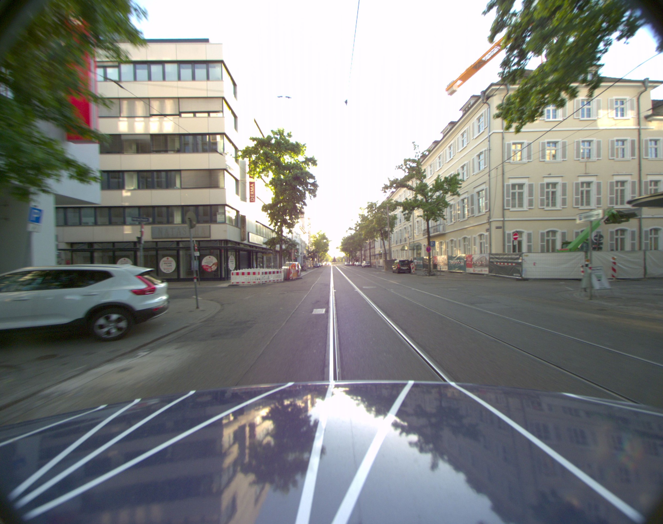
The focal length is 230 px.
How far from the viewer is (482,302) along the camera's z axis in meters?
8.99

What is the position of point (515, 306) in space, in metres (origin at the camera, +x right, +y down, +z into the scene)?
(6.49, 1.48, 8.28)

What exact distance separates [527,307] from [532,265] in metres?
10.7

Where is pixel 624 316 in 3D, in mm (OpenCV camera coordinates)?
(8437, 1496, 6735)

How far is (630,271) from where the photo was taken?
15057mm

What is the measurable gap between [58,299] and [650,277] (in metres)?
28.1

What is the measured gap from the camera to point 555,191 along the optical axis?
19923 millimetres

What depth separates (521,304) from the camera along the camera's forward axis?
8.68m

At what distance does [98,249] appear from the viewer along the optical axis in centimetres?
1874

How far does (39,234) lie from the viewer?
6896mm

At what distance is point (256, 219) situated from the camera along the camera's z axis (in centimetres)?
2763

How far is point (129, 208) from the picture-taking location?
2014 cm

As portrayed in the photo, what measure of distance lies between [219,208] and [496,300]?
2094 cm

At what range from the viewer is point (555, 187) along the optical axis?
795 inches

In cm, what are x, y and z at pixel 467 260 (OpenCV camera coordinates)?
(1337, -42, 2311)

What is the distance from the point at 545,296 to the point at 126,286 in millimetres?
14899

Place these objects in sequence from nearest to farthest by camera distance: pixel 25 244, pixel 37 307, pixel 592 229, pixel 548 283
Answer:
pixel 37 307, pixel 25 244, pixel 548 283, pixel 592 229

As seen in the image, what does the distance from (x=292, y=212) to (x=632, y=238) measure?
29.2m

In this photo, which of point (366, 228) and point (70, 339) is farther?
point (366, 228)

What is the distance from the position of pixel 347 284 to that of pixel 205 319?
10924 mm

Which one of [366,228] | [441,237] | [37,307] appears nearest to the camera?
[37,307]

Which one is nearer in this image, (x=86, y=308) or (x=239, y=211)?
(x=86, y=308)

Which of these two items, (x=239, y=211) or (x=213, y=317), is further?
(x=239, y=211)
